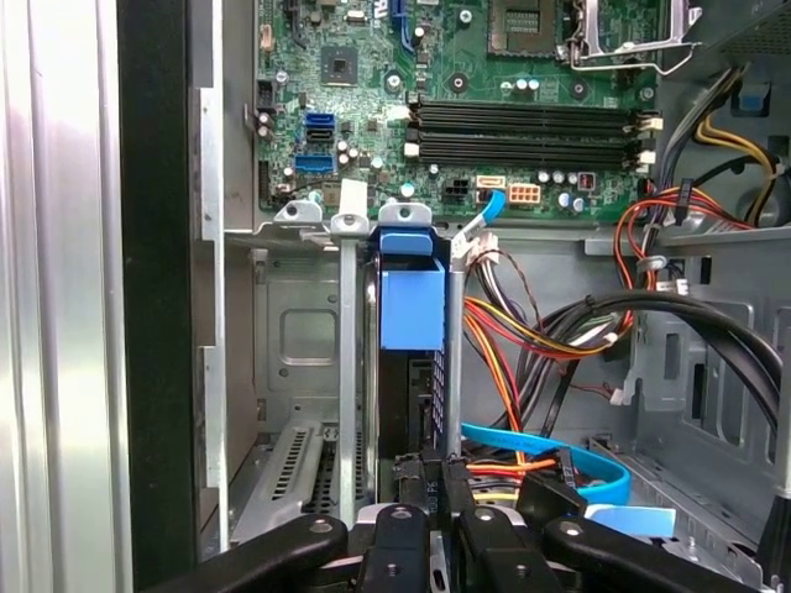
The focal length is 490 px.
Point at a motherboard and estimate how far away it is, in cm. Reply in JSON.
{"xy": [438, 101], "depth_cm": 28.9}
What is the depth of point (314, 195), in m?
0.287
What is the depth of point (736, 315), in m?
0.235
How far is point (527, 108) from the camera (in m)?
0.293
